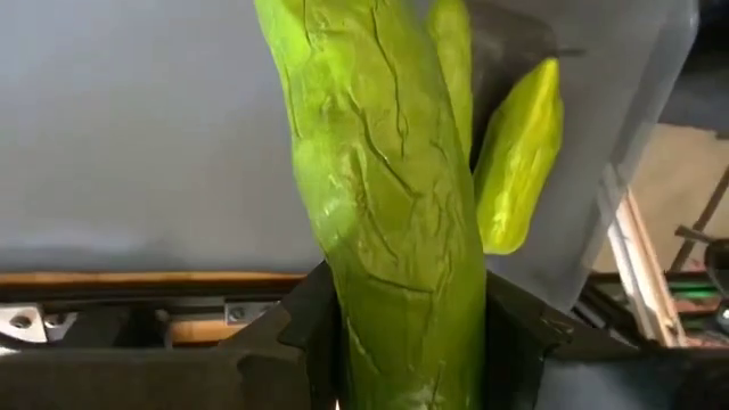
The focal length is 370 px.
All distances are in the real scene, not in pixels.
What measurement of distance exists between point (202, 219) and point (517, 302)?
0.22 m

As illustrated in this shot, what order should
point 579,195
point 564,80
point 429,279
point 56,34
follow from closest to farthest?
point 429,279 < point 56,34 < point 564,80 < point 579,195

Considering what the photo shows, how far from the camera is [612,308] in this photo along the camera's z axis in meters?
0.29

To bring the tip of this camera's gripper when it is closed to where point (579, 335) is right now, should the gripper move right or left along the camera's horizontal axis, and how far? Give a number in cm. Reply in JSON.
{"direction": "right", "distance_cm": 2.6}

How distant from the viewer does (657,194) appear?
4.311 feet

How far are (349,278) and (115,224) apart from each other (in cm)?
22.3

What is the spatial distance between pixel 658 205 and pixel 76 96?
5.497ft

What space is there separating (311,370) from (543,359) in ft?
0.12

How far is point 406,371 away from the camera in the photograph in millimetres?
69

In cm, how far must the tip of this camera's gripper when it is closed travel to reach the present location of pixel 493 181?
15.4

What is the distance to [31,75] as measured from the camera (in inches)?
7.47

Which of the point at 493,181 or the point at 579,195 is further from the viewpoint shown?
the point at 579,195

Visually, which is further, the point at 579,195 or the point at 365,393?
the point at 579,195

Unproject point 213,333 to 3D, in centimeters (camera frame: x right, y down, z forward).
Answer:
(-10.7, 8.6, 25.4)

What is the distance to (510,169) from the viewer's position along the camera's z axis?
235 mm

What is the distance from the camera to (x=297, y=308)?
0.240ft

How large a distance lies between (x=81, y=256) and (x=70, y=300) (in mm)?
27

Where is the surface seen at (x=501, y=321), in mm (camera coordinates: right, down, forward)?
(26, 22, 72)

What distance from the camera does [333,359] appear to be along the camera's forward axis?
78 mm

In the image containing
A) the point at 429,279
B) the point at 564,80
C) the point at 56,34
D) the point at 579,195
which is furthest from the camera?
the point at 579,195

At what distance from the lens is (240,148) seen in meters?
0.23

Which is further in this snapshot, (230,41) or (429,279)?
(230,41)

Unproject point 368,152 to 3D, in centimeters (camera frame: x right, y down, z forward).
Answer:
(0.0, -1.1, 7.0)

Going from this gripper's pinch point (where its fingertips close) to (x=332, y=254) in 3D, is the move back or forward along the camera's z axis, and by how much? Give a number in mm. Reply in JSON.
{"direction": "back", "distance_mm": 36}

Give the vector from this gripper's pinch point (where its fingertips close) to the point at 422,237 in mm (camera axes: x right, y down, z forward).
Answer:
(0, -14, -40)

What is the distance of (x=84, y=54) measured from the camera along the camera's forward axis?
0.19 metres

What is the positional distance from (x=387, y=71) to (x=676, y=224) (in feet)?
5.85
